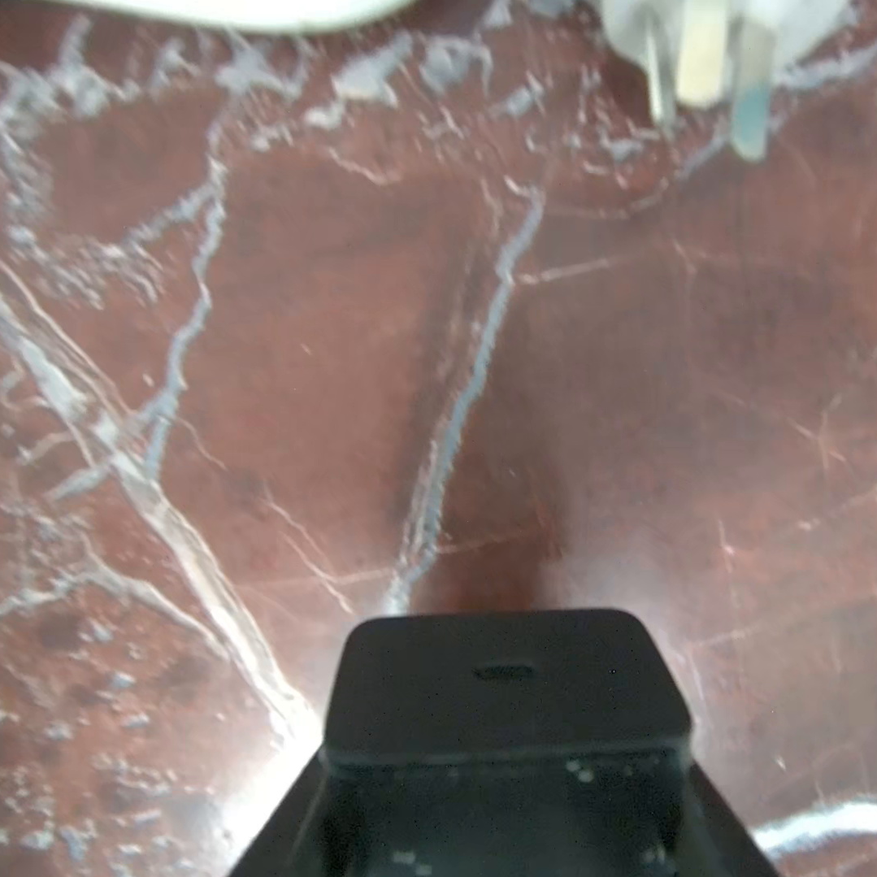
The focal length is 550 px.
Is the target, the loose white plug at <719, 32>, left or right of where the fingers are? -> Right.
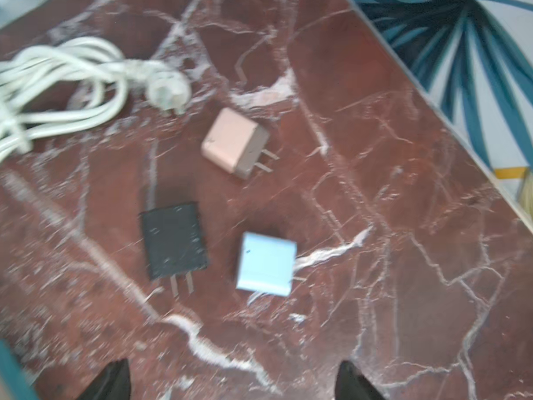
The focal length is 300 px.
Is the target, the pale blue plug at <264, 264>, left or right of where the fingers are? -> Right.
